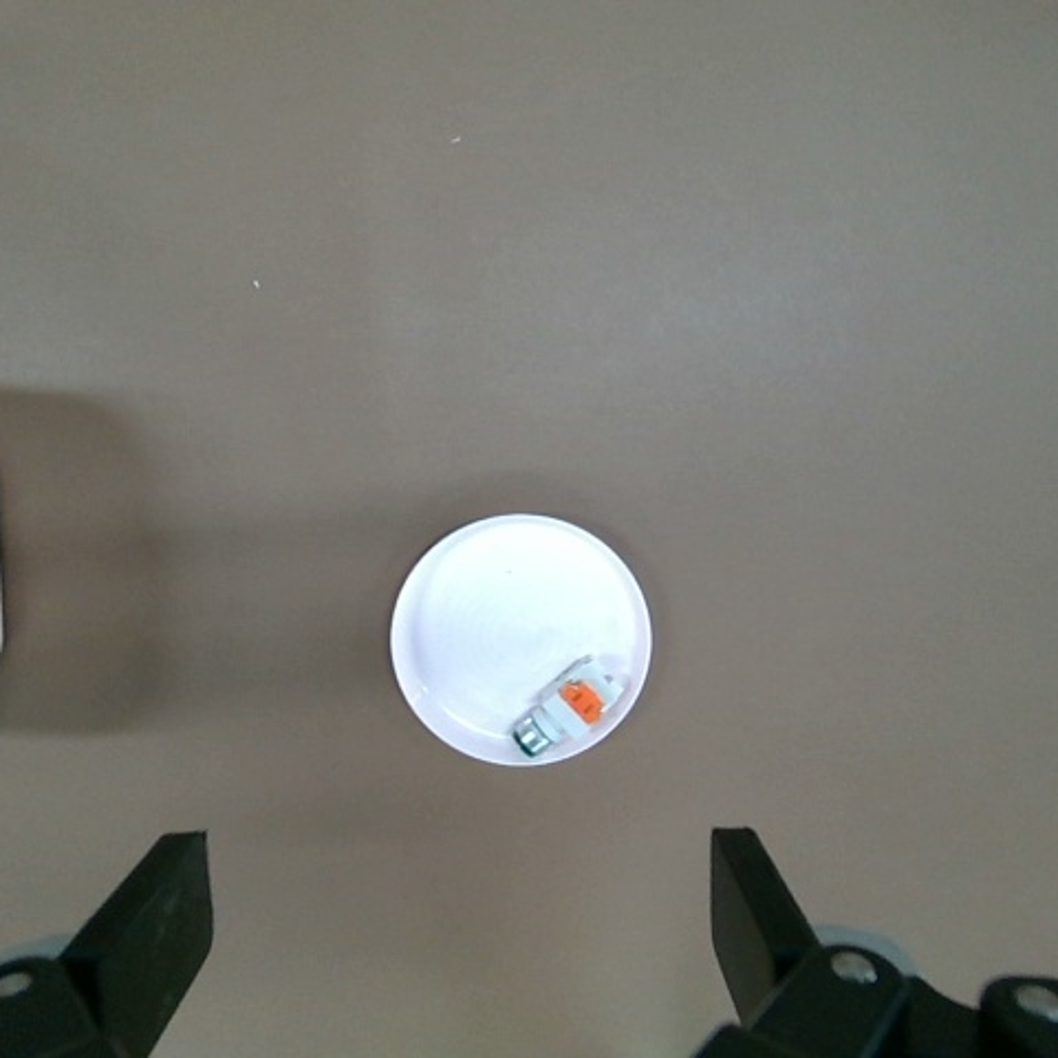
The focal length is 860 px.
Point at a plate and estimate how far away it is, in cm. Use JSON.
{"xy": [514, 596], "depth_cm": 61.7}
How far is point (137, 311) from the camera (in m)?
0.591
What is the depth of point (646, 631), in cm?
61.0
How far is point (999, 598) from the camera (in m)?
0.613
